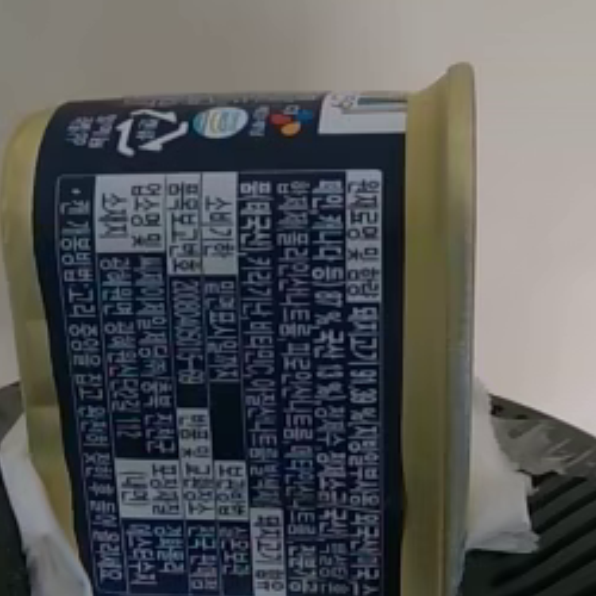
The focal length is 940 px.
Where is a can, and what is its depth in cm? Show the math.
Position in the image: (244, 265)
Endpoints: (29, 437), (466, 437)
Apparent span = 466 − 29 = 437 px
Real span ≈ 4.5 cm
Distance = focal length × real span / apparent span = 940 × 4.5 / 437 = 9.7 cm
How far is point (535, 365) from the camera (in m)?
0.209
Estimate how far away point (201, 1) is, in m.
0.172
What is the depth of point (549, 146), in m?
0.194
